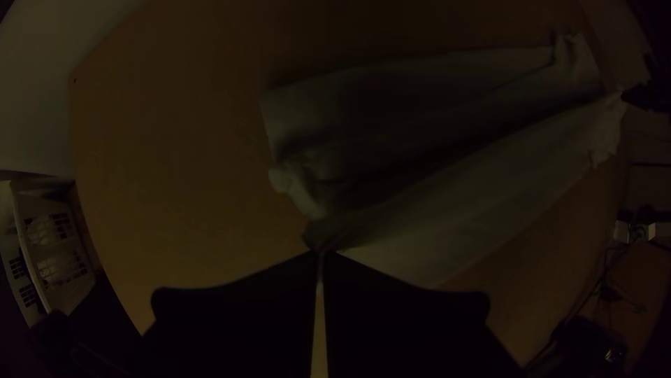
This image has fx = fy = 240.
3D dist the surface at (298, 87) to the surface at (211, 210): 0.12 m.
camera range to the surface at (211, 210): 0.20 m.
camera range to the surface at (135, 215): 0.19 m.
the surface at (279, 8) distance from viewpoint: 0.18 m.
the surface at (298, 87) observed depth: 0.17 m.
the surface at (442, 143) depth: 0.18 m.
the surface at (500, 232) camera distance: 0.19 m.
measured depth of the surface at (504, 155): 0.18 m.
